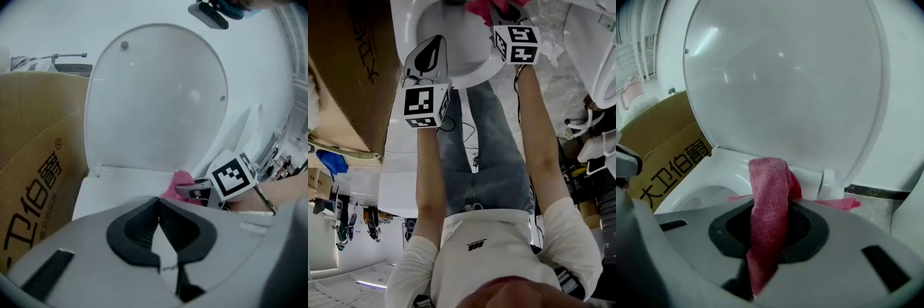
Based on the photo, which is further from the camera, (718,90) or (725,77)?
(718,90)

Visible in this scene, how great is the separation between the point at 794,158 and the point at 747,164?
94mm

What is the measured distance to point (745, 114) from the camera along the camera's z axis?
0.408ft

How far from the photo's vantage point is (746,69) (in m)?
0.081

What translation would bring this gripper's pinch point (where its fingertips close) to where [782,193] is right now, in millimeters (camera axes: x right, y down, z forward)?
(19, -15, -33)

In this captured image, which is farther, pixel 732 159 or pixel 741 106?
pixel 732 159

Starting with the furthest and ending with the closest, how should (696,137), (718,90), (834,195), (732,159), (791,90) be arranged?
(696,137) > (732,159) > (718,90) > (834,195) > (791,90)

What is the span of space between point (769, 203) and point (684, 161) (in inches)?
15.35

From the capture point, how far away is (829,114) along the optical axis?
0.070 metres

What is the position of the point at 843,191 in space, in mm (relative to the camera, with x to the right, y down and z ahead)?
(101, 52, 101)

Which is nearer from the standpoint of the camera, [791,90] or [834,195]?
[791,90]

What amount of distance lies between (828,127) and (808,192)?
8.3 cm

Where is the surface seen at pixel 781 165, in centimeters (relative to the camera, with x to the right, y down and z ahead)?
(1.2, 1.2, 9.7)

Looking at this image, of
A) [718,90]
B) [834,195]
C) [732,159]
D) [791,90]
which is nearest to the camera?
[791,90]

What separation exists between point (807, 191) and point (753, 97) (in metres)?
0.140

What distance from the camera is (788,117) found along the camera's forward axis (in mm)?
95

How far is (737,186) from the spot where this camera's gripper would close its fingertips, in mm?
70

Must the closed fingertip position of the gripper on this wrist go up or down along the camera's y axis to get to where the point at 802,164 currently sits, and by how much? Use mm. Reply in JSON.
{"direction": "up", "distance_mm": 35}

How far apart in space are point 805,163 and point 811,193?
0.136ft

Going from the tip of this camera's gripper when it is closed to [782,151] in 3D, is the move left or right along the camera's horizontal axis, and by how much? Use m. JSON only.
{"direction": "right", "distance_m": 0.026}

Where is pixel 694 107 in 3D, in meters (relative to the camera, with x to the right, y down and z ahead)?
(-0.212, -0.129, 0.193)

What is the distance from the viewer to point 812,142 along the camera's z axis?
0.322ft

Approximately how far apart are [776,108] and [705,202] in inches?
12.94

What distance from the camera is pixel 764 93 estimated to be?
0.091m

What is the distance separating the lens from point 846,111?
60mm

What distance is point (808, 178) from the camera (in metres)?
0.120

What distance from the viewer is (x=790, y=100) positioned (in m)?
0.082
